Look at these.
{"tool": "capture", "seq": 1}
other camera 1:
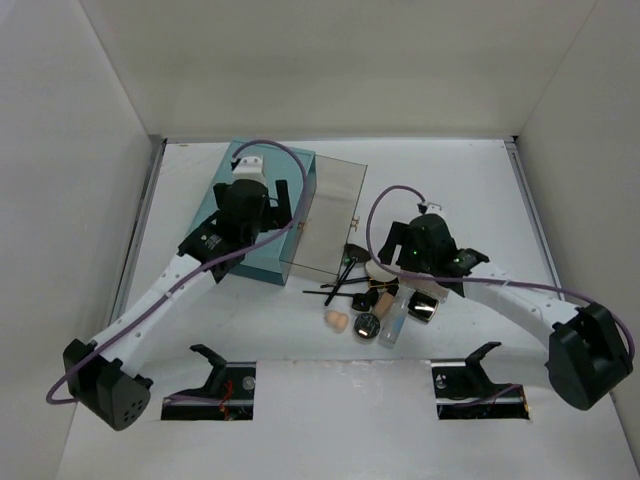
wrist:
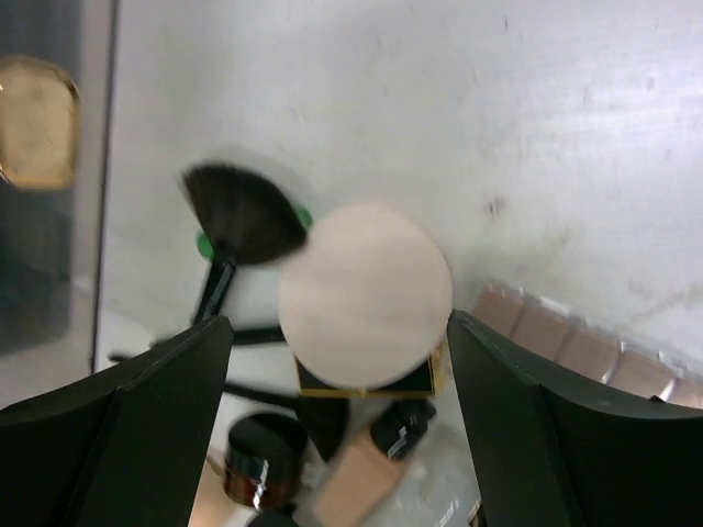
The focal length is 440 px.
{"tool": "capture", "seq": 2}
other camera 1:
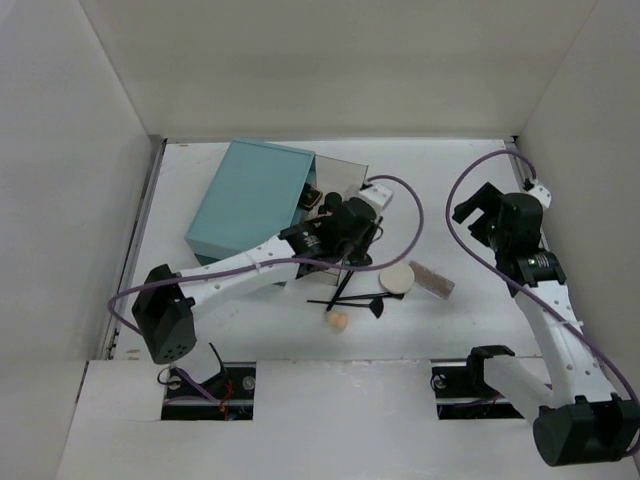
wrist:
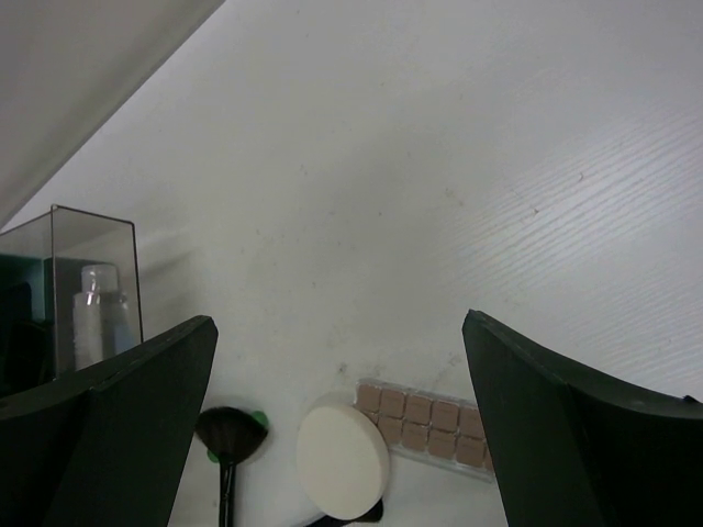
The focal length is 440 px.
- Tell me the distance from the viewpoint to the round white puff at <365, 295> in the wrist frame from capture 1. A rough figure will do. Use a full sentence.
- From where the picture was taken, the round white puff at <365, 295> in the wrist frame from capture 1 is about 199 mm away.
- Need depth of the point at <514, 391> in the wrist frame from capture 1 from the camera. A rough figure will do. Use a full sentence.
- From the lens, the point at <514, 391> in the wrist frame from capture 1 is about 89 mm away.
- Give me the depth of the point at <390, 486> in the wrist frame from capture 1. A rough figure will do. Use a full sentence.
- The range from the camera to the point at <390, 486> in the wrist frame from capture 1 is 210 mm.
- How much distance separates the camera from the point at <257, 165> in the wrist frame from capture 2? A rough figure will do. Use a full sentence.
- Looking through the camera, the point at <257, 165> in the wrist frame from capture 2 is about 441 mm away.
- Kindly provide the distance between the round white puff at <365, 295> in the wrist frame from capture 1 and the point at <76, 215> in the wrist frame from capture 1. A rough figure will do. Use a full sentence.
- From the round white puff at <365, 295> in the wrist frame from capture 1 to the point at <76, 215> in the wrist frame from capture 1 it is 237 mm.
